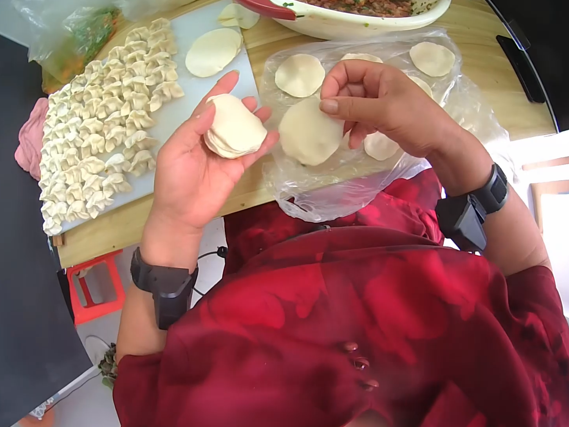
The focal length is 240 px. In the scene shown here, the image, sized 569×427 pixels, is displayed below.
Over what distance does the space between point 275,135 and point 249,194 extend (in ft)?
0.277

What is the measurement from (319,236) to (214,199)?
117 millimetres

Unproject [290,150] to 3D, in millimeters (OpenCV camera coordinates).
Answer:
(7, -66, 247)

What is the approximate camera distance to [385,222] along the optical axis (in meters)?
0.348

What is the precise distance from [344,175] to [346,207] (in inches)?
1.90

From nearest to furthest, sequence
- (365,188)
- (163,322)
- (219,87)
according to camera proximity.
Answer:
(163,322)
(219,87)
(365,188)

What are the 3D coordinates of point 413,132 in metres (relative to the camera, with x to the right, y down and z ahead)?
(0.102, -0.065, 0.165)

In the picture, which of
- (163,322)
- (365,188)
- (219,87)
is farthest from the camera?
(365,188)

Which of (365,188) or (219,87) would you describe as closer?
(219,87)

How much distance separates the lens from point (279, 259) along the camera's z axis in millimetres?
239

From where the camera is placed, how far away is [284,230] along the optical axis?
0.353 meters

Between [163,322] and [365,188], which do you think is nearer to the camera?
[163,322]

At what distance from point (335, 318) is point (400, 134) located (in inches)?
6.00

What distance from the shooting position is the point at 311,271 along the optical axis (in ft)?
0.588

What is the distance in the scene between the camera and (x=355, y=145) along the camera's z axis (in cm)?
22.5

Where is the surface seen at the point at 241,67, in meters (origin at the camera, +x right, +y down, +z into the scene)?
(-0.058, -0.199, 0.281)

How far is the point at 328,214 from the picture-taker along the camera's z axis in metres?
0.231

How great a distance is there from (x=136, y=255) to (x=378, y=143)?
0.995 ft

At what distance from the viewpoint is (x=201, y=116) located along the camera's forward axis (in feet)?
0.600

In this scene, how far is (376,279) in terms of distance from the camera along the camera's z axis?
16.2 centimetres

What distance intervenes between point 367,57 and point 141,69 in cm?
33.1

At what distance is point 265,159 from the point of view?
0.289m
